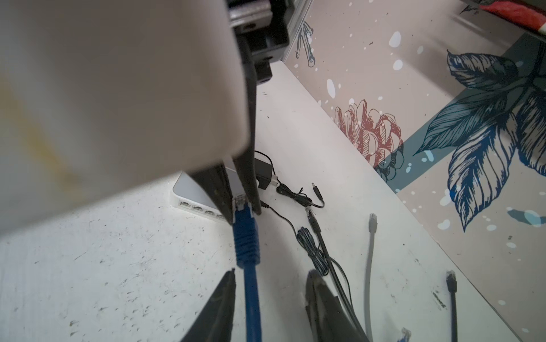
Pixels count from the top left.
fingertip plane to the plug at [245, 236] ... 1.4 centimetres
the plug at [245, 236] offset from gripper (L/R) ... Left: 1.3 centimetres
